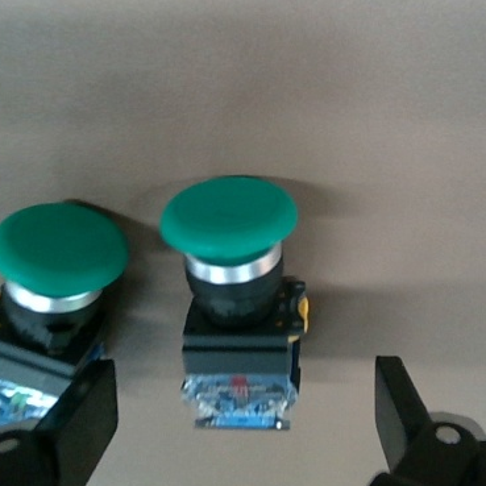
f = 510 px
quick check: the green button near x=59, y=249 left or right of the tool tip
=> left
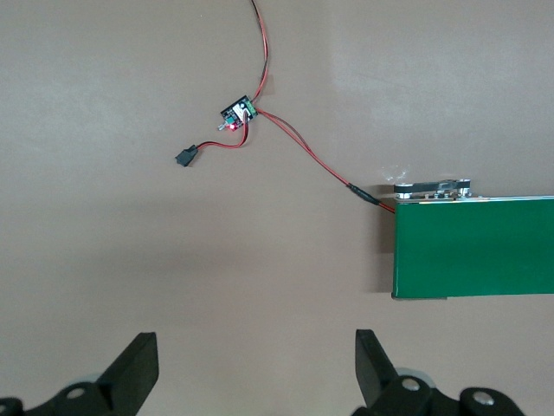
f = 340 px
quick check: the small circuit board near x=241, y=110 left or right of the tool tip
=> left
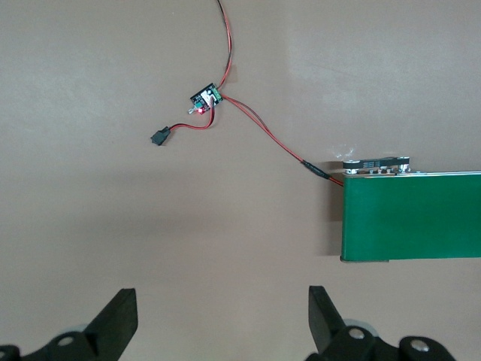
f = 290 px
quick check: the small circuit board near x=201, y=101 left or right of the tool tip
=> left
